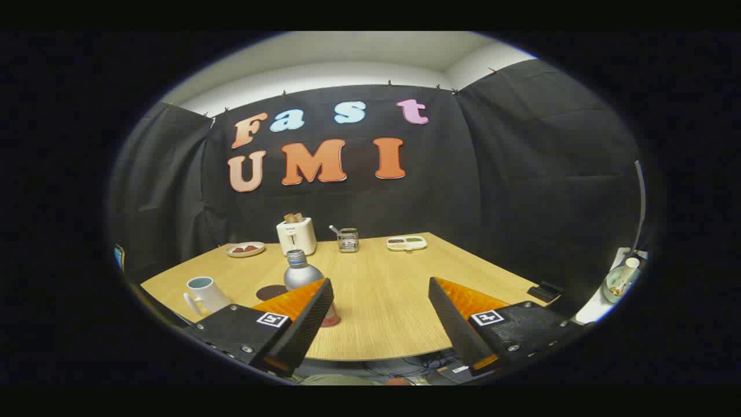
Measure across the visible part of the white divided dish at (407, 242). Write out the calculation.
True size ≈ 17.5 cm
Opposite edges: (386, 243), (426, 243)
Size in pixels = 426 - 386 = 40 px
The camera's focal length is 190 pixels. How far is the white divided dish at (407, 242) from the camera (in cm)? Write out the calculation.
Depth = focal length × true size / size in pixels = 190 × 17.5 / 40 = 83.1 cm
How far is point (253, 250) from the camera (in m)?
0.747
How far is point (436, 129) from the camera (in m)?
0.960
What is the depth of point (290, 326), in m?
0.069
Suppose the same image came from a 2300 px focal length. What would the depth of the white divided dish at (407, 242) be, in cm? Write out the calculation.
Depth = focal length × true size / size in pixels = 2300 × 17.5 / 40 = 1006.2 cm
